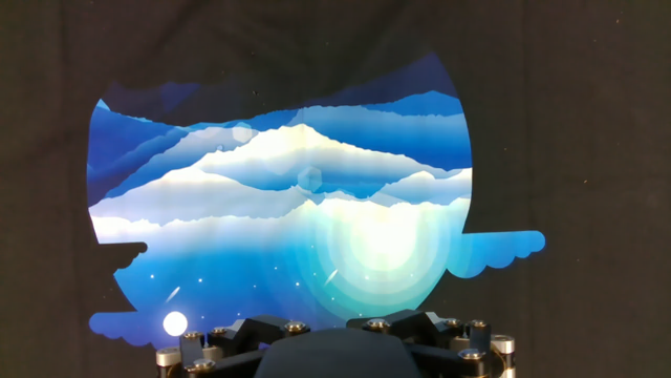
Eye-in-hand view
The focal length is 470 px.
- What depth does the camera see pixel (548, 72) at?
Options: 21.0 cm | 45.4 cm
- 45.4 cm
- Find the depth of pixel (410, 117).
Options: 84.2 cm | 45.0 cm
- 45.0 cm
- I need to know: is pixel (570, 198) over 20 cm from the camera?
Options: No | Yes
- Yes
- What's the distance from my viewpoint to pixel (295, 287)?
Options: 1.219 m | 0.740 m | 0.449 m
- 0.449 m
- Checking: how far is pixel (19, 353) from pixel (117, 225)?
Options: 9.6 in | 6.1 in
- 6.1 in
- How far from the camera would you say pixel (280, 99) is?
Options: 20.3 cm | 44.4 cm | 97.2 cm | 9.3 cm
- 44.4 cm
